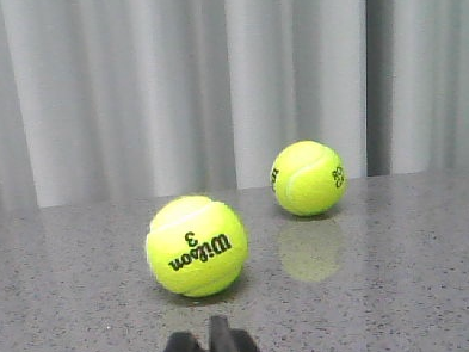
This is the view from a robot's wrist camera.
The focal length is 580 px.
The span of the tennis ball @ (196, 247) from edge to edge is 2.6 inches.
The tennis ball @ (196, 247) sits 14.4 inches from the camera.
